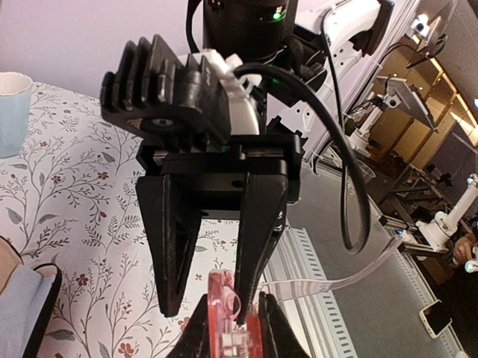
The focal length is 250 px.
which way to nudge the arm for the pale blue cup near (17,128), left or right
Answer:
Left.
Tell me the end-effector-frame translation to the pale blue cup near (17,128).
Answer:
0.308m left, 0.034m up, 0.200m forward.
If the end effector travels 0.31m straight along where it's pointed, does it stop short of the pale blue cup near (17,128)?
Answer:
No.
